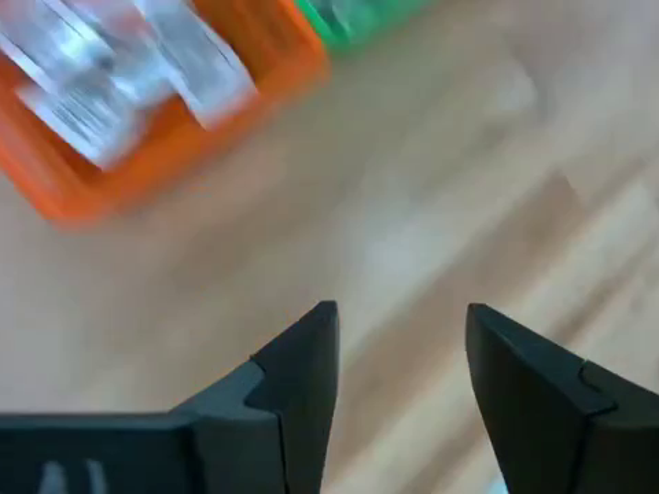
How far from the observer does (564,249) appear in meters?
0.25

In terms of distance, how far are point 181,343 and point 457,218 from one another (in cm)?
15.2

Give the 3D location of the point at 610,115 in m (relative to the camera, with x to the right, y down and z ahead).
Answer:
(0.181, -0.085, 0.271)

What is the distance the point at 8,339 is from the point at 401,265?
0.17 m

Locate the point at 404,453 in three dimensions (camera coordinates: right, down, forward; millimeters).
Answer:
(38, 104, 219)

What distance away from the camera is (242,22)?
0.662 feet

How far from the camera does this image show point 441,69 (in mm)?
246

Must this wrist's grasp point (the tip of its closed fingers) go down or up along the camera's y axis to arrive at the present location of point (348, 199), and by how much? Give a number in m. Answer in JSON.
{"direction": "up", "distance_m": 0.044}

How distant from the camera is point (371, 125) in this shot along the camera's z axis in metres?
0.23

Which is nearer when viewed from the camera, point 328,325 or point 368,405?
point 328,325

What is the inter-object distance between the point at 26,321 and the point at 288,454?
0.17 meters

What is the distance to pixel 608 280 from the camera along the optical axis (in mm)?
259

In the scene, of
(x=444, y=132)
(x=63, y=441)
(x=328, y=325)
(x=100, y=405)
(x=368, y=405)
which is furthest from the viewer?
(x=444, y=132)

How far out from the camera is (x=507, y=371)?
0.08 metres

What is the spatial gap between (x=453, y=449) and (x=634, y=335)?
0.457 ft

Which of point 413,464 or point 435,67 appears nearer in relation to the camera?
point 413,464

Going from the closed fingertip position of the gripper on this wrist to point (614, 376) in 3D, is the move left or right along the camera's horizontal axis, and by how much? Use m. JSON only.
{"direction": "right", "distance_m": 0.025}

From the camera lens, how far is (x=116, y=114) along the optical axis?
0.631ft

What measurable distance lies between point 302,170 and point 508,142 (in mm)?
124

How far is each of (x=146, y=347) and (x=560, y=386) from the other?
179mm

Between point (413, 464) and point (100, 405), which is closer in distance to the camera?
point (100, 405)

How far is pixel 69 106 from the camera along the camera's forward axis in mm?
187

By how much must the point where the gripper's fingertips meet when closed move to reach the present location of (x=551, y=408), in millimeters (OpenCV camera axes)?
(13, 4, -45)

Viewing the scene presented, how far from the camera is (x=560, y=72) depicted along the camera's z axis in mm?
266

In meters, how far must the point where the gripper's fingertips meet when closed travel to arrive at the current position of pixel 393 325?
0.12

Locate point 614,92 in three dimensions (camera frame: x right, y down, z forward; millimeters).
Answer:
(186, -101, 274)

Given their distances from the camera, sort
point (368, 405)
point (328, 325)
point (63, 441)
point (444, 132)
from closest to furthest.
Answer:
point (63, 441)
point (328, 325)
point (368, 405)
point (444, 132)
